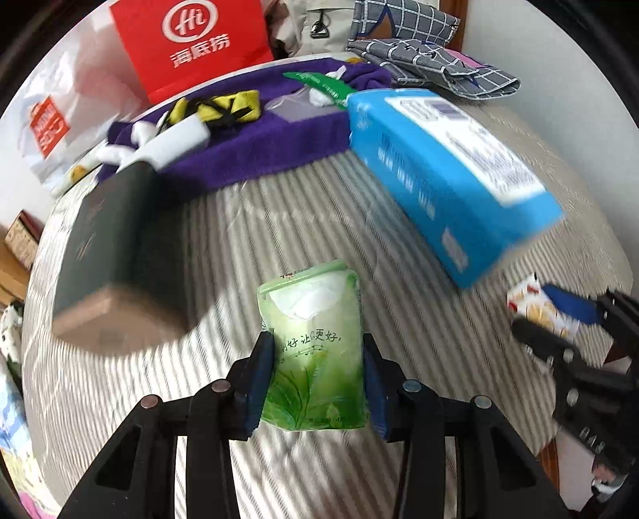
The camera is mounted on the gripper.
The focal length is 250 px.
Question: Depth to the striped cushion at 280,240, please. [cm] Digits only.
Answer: 15.5

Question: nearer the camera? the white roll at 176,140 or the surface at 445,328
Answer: surface at 445,328

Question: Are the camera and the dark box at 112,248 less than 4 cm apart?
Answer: no

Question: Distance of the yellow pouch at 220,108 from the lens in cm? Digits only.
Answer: 20.0

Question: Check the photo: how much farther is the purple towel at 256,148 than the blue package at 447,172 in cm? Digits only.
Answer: 6.5

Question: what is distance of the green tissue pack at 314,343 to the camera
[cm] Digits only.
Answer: 9.3

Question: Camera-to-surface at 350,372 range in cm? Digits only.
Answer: 9.1

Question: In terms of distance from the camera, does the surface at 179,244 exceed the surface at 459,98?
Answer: no

